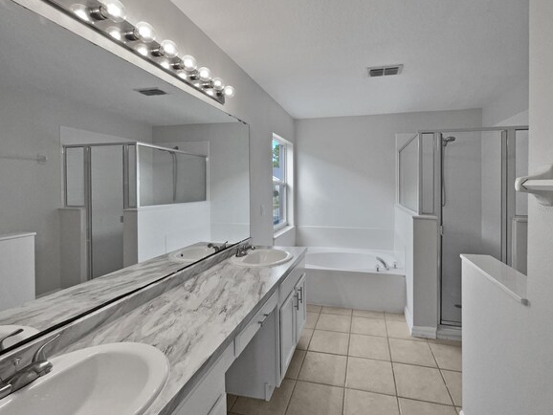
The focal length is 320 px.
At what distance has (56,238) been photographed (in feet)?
3.46

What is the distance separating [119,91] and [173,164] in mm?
498

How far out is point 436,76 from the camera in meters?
2.98

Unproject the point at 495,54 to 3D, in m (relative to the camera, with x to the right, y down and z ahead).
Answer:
(1.71, -1.19, 2.52)

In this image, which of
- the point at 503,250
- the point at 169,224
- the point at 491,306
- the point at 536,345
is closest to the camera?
the point at 536,345

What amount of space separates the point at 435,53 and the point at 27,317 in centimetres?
294

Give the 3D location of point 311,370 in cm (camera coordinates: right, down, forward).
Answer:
(26, 122, 238)

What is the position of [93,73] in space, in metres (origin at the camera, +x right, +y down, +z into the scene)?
(-0.74, -0.54, 1.25)

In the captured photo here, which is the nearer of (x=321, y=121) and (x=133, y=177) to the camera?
(x=133, y=177)

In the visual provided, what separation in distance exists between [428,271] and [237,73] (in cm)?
243

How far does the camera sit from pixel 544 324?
3.29 ft

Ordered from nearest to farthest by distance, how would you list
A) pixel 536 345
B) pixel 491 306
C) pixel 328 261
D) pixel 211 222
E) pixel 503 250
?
1. pixel 536 345
2. pixel 491 306
3. pixel 211 222
4. pixel 503 250
5. pixel 328 261

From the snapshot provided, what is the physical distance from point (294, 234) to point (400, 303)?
1752mm

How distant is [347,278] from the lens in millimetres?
3571

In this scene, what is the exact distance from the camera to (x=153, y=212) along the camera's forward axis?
5.31 ft

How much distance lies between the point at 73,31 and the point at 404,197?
3639 millimetres

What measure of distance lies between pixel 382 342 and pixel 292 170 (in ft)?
8.67

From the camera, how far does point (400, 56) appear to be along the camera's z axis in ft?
8.28

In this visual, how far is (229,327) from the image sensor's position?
1.18 m

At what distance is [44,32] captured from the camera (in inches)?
41.5

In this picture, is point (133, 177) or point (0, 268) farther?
point (133, 177)

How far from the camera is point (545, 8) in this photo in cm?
103

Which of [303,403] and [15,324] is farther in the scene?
[303,403]
